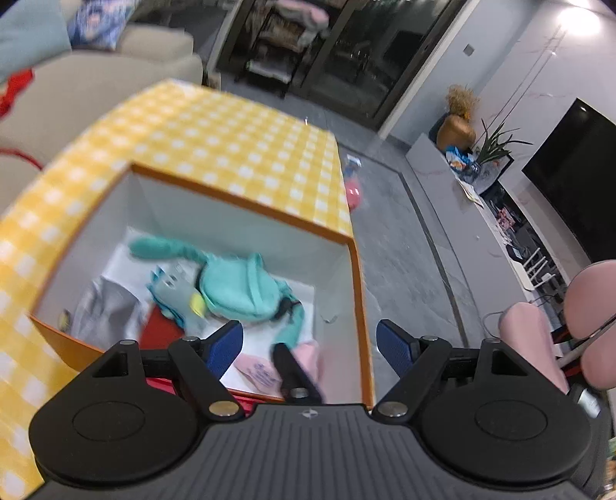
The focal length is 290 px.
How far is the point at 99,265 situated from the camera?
26.9cm

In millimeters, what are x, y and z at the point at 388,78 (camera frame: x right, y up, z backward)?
(738, 1652, -2228)

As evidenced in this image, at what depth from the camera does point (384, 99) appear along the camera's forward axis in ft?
7.755

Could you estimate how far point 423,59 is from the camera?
78.20 inches

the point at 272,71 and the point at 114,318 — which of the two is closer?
the point at 114,318

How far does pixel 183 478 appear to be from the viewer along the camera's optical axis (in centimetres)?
3.5

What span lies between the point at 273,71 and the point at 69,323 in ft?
7.967

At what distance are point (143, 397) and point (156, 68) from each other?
1105 millimetres

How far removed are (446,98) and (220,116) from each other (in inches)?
87.03

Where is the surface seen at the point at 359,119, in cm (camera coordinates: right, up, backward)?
(47.9, 130.5, -249.2)

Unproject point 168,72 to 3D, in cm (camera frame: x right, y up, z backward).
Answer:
(-50.8, 67.0, -79.7)

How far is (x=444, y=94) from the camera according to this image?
212.5 cm

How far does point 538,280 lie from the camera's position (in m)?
1.187

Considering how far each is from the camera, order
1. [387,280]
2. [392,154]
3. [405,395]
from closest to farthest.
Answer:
[405,395] → [387,280] → [392,154]

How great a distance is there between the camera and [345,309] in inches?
12.57

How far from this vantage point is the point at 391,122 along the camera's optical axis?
7.958 feet

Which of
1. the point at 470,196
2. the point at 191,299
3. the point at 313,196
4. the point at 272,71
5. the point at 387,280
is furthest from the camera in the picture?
the point at 272,71

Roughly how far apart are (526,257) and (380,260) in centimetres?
93.4

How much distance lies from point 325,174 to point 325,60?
2.041m

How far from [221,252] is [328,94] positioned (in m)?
2.550

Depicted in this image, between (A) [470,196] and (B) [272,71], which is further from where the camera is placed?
(B) [272,71]

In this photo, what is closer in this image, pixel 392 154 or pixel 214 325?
pixel 214 325

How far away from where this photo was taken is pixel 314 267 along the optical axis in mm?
395
